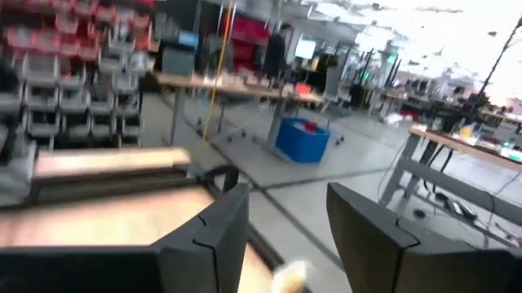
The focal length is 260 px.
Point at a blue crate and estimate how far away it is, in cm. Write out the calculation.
Location: (302, 145)
Edges: (279, 133), (325, 148)
Span in the image = √((325 - 279)² + (148 - 133)²) = 48 px
Real span ≈ 57.2 cm
Distance = focal length × real span / span in the image = 260 × 57.2 / 48 = 309.8 cm
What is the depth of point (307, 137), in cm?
292.7
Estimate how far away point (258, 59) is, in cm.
478.4
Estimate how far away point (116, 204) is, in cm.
44.0
